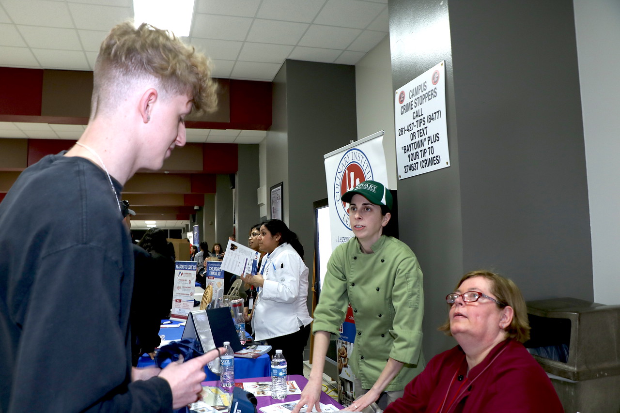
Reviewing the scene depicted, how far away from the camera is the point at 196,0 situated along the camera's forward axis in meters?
3.88

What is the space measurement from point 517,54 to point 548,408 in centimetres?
164

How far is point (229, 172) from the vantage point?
30.2 ft

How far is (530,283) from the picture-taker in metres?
2.11

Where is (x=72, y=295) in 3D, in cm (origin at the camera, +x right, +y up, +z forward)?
(-33, -13, 63)

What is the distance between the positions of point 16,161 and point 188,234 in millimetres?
10322

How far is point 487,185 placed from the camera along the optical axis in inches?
81.8

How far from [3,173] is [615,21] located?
11.4m

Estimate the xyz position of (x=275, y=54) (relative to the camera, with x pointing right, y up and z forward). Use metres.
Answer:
(-0.39, 1.75, 5.12)

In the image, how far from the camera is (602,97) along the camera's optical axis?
88.9 inches

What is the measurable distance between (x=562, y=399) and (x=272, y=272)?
7.09ft

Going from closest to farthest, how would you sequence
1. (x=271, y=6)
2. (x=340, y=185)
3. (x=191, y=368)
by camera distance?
1. (x=191, y=368)
2. (x=340, y=185)
3. (x=271, y=6)

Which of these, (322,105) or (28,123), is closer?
(322,105)

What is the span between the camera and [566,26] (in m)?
2.31

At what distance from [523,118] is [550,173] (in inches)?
11.8

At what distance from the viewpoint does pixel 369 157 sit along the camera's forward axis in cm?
268

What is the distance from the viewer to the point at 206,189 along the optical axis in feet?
37.5

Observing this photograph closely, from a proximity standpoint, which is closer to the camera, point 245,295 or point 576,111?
point 576,111

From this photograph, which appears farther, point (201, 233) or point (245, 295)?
point (201, 233)

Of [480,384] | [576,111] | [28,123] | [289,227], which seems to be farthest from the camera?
[28,123]

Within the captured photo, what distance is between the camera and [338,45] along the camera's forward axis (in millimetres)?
4949

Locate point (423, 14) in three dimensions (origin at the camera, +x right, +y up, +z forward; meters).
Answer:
(0.60, 1.01, 2.35)

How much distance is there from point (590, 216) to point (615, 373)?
2.67 feet
